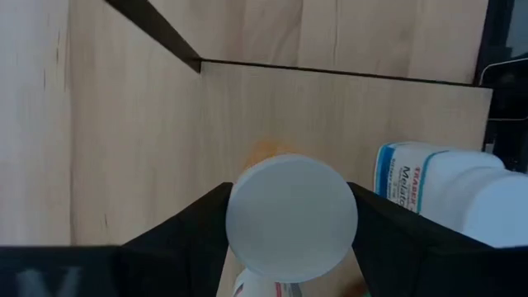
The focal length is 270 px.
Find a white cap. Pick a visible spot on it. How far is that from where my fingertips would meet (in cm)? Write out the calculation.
Where the fingertips would meet: pixel (290, 198), depth: about 11.0 cm
White cap: pixel (292, 217), depth: about 8.7 cm
Ahead = object depth - fingertip depth = 8.7 - 11.0 = -2.3 cm
Right of the fingertips: about -0.1 cm
Down from the fingertips: about 0.3 cm
Total distance = sqrt(ahead^2 + right^2 + down^2) = sqrt((-2.3)^2 + (-0.1)^2 + 0.3^2) = 2.3 cm
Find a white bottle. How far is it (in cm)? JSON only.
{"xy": [451, 184], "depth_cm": 11.4}
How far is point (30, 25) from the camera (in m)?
0.212
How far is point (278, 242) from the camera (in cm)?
8.8
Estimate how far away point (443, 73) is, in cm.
22.1
